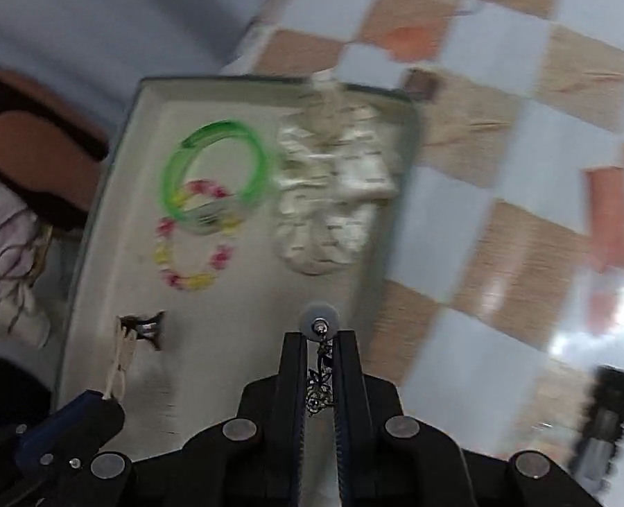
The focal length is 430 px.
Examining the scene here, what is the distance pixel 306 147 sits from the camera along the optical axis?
234mm

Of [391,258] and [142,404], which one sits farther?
[142,404]

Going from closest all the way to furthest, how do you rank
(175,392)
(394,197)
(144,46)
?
(394,197)
(175,392)
(144,46)

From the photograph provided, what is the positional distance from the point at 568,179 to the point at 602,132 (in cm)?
3.9

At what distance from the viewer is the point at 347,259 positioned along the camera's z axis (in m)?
0.22

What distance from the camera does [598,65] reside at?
20.3 centimetres

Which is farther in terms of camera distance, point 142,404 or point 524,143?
point 142,404

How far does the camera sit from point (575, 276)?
0.644ft

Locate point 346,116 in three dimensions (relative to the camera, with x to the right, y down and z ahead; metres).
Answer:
(0.018, -0.071, 0.212)

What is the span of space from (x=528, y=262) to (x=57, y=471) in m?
0.25

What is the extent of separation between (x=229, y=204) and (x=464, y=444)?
191mm

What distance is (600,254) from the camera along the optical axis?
192 mm

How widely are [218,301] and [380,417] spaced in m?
0.19

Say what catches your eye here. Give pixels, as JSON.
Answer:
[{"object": "small metal pendant", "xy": [320, 376]}]

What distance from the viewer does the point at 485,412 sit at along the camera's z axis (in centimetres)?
20.3

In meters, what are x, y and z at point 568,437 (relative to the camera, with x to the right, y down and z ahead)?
(0.137, 0.100, 0.183)

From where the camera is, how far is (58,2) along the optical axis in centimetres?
37.5

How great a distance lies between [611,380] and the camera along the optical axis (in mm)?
176
